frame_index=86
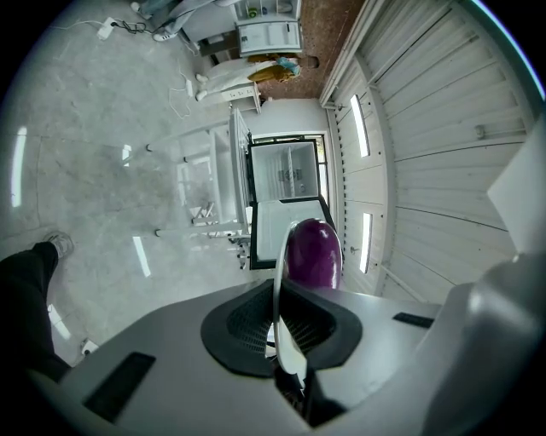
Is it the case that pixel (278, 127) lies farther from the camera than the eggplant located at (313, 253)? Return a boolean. True
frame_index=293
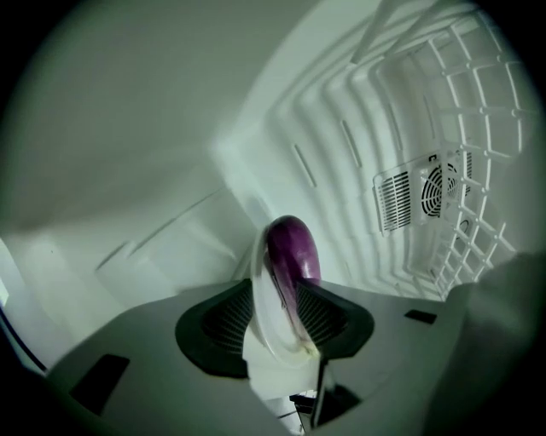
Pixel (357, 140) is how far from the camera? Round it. 12 centimeters.
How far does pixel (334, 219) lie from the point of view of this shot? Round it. 18 centimeters.
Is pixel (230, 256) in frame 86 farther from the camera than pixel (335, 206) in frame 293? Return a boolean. True
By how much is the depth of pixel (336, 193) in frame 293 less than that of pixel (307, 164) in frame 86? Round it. 77 centimeters.
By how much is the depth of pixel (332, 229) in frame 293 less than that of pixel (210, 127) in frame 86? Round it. 51 centimeters.
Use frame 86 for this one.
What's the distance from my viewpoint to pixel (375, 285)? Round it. 197 centimeters.
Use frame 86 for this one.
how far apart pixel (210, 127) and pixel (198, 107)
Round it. 128 centimeters.
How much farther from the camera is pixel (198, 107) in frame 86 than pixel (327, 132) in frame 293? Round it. 119 centimeters.
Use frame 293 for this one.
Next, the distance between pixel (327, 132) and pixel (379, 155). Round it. 7 centimeters.
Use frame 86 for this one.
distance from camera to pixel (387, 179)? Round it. 159 centimeters.
